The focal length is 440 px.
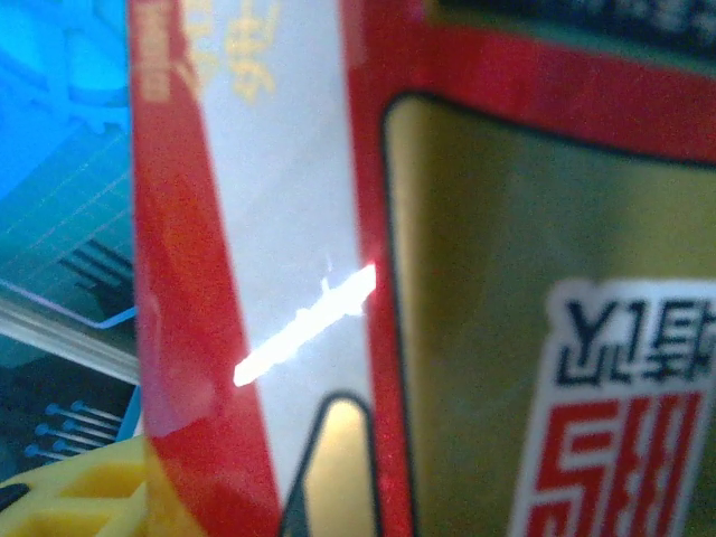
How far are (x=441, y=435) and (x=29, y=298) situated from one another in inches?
36.39

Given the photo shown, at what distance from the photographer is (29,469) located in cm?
75.0

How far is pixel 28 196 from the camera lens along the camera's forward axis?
559mm

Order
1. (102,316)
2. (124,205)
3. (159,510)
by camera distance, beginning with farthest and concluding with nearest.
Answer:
(102,316) > (124,205) > (159,510)

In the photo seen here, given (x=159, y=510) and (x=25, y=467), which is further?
(x=25, y=467)

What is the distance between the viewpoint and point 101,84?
0.426 m

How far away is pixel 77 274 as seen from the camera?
693 millimetres

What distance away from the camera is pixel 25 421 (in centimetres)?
76.5

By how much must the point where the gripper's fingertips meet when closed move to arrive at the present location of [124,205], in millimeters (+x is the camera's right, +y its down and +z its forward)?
(-303, -122, 466)

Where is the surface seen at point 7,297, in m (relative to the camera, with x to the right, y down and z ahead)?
(-0.619, 0.042, 0.761)

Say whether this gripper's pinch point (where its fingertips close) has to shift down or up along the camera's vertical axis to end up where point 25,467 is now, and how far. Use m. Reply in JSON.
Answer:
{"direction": "down", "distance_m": 0.299}

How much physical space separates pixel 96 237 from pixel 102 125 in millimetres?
209

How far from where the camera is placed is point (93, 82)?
425 millimetres

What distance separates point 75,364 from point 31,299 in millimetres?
166

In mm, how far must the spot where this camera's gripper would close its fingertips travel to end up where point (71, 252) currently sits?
704

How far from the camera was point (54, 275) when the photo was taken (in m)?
0.701

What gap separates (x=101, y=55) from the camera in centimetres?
40.3

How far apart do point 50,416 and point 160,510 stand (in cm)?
94.9

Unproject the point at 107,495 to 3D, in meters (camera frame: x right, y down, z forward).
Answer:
(-0.036, 0.032, 0.062)

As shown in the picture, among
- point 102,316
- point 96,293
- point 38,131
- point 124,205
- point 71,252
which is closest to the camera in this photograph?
point 38,131

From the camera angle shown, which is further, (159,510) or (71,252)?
(71,252)

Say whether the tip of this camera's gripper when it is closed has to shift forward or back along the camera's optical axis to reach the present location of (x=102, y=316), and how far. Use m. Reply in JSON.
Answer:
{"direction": "forward", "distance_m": 0.700}

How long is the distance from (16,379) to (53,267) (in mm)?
253

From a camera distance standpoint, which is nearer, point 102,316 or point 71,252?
point 71,252

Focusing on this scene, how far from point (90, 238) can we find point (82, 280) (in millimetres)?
124

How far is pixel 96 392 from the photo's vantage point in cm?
87.7

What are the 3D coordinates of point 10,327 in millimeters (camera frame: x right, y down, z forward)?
(-627, 97, 778)
